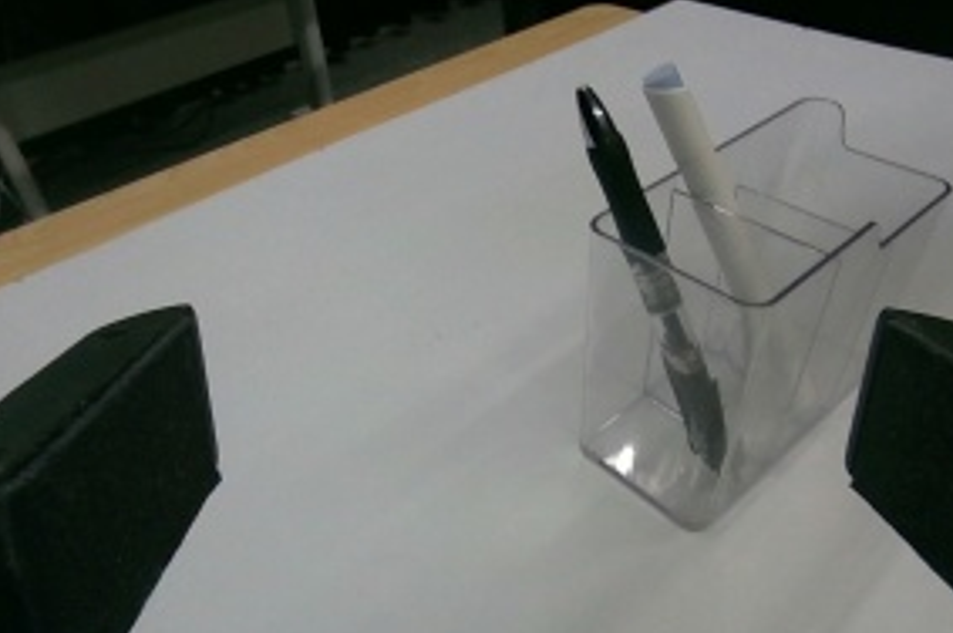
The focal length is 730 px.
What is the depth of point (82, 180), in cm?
195.9
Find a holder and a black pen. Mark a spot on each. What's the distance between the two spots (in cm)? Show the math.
Holder: pixel (782, 348), depth ≈ 21.2 cm
Black pen: pixel (695, 385), depth ≈ 21.9 cm
Difference across the image ≈ 2.6 cm
Depth difference = 21.9 - 21.2 = 0.7 cm
Distance = √(difference across the image² + depth difference²) = √(2.6² + 0.7²) = 2.7 cm
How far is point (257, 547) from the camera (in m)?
0.265
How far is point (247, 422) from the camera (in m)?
0.312
